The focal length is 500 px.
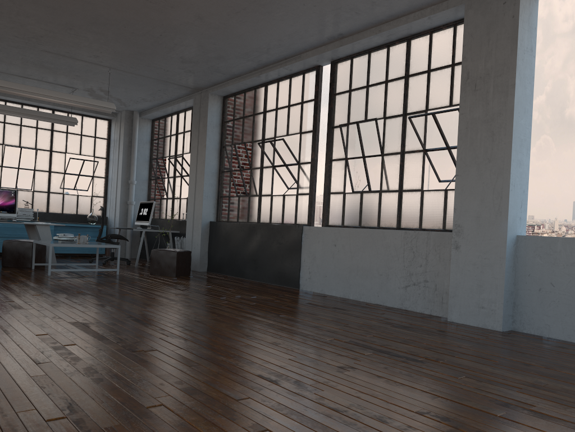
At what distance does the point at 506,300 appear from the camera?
4558 millimetres

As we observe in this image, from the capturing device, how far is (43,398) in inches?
87.0

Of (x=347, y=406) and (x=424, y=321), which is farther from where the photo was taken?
(x=424, y=321)

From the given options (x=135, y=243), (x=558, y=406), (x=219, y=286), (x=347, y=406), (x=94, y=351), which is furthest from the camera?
(x=135, y=243)

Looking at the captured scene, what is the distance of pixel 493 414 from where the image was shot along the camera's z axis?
234 centimetres

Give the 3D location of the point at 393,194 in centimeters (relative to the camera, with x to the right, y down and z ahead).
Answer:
(127, -43, 596)

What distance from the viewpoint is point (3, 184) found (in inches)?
409

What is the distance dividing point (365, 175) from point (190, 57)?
316cm

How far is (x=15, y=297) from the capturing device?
490 centimetres

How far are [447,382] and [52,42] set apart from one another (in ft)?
22.6

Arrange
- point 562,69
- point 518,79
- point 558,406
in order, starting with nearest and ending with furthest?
point 558,406 < point 518,79 < point 562,69

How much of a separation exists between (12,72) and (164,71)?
9.17ft

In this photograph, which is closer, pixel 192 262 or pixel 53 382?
pixel 53 382

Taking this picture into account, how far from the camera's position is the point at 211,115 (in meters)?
8.89

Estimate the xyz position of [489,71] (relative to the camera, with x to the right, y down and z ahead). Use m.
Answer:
(1.92, -1.50, 4.73)

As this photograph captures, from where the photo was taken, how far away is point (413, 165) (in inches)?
227

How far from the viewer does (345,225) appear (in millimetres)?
6558

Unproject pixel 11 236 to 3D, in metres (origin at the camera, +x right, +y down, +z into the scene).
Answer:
(-5.40, 0.13, 9.74)

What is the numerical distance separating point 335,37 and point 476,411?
5084mm

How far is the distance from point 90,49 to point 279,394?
650 cm

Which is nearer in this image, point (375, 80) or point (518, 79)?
point (518, 79)

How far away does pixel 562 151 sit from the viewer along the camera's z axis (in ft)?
99.0

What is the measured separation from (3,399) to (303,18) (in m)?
4.99
